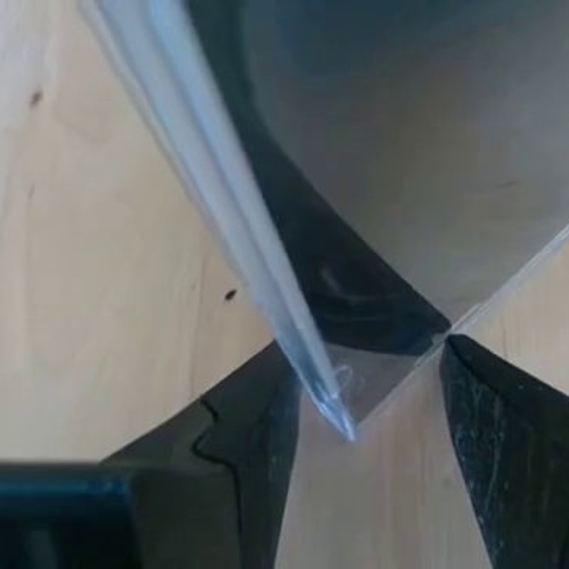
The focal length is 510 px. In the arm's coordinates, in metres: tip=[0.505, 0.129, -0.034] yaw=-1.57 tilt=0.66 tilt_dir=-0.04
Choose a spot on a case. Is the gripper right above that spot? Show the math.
Case: pixel (350, 388)
Where the gripper would land: (371, 372)
Error right in the image ≈ -0.005 m
Error up in the image ≈ -0.003 m
Image right, in the arm's axes = (cos(yaw), sin(yaw)) = (cos(-1.57), sin(-1.57)) = (0.001, -1.000)
Image up, in the arm's axes = (-sin(yaw), cos(yaw)) = (1.000, 0.001)
Move = error right · image right + error up · image up = -0.005 · (0.001, -1.000) + (-0.003) · (1.000, 0.001) = (-0.003, 0.005) m
Target = tip + move = (0.505, 0.129) + (-0.003, 0.005) = (0.502, 0.134) m
Length of the move = √((-0.003)² + 0.005²) = 0.006 m
Lined up (within 0.02 m)? 0.006 < 0.02, so yes
